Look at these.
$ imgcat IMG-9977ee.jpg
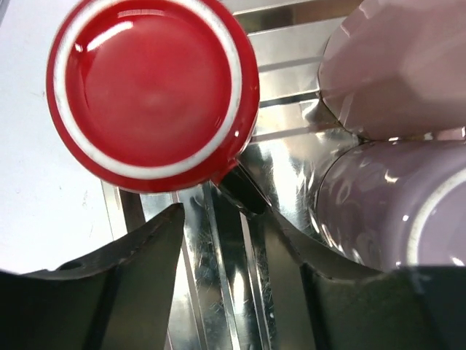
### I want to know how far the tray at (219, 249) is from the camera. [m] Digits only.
0.197

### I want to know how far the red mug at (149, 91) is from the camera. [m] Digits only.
0.110

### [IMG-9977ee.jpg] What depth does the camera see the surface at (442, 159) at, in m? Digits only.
0.108

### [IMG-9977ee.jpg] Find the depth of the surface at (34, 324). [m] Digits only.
0.045

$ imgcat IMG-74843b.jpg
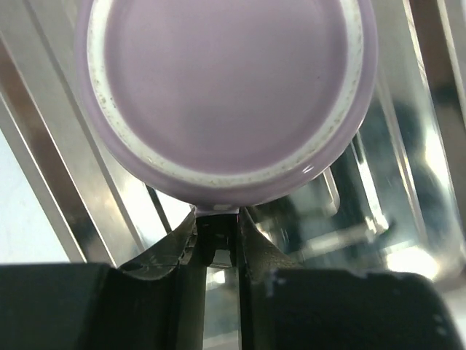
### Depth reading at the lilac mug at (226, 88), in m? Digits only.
0.102

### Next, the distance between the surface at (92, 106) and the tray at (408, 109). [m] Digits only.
0.163

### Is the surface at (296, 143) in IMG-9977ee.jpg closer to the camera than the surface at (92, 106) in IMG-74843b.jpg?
No

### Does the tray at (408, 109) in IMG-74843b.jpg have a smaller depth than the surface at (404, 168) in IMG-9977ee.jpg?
No

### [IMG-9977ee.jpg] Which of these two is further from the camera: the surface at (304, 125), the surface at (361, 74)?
surface at (304, 125)

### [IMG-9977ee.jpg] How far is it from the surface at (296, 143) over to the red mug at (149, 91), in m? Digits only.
0.110

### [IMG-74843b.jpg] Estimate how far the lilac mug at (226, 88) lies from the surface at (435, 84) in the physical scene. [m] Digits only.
0.130

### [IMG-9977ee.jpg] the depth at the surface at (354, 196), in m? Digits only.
0.142

